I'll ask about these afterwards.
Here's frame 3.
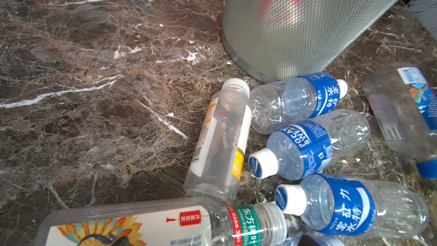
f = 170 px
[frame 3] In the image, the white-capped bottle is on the right.
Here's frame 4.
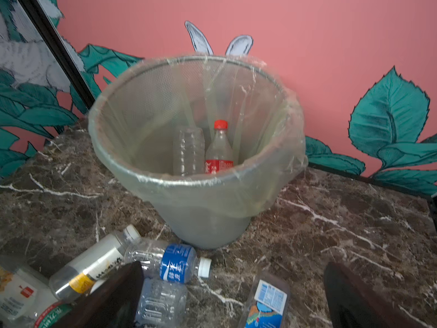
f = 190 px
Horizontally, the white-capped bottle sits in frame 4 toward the left.
